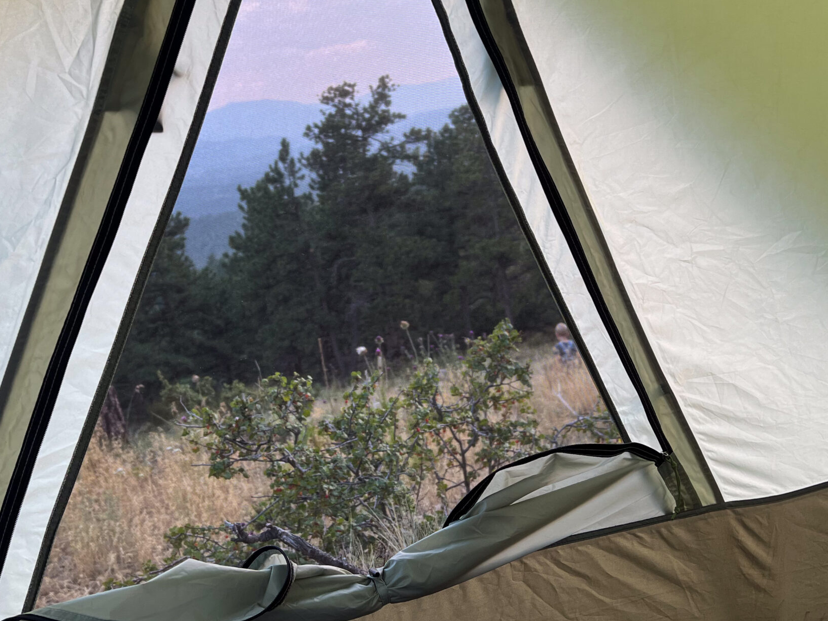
camera to the shrub with green leaves distance pls
Tell me briefly. I'd say 3.82 m.
